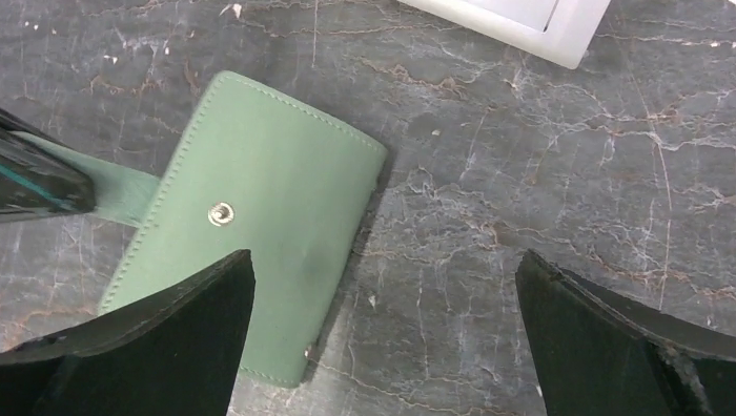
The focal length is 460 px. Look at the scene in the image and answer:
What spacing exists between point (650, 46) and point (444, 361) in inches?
5.96

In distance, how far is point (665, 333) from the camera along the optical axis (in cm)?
7.8

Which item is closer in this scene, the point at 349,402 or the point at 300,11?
the point at 349,402

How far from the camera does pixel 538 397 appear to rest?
0.165 m

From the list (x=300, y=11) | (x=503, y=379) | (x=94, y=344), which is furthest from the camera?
(x=300, y=11)

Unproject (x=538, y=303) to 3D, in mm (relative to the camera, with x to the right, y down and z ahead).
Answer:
(48, 27, 126)

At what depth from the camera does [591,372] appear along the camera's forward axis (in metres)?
0.093

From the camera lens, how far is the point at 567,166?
0.581 ft

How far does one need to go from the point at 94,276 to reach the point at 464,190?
179mm

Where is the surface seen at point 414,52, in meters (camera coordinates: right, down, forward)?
(0.021, -0.070, 0.202)

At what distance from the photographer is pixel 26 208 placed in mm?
154

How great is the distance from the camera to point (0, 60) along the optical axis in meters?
0.265

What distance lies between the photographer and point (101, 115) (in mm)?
240

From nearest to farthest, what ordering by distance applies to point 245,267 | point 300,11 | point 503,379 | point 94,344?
point 94,344 → point 245,267 → point 503,379 → point 300,11

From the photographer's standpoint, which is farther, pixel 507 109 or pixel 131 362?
pixel 507 109

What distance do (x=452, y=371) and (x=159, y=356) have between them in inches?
4.63

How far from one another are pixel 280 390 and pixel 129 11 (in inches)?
8.31

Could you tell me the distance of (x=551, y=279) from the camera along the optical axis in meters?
0.116

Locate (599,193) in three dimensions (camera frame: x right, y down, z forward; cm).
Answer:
(9.1, -0.6, 17.2)

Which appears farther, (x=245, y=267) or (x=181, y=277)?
(x=181, y=277)

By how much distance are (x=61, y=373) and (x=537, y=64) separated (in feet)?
0.615

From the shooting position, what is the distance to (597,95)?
0.588 ft

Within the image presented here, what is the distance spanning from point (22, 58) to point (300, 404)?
0.800 feet
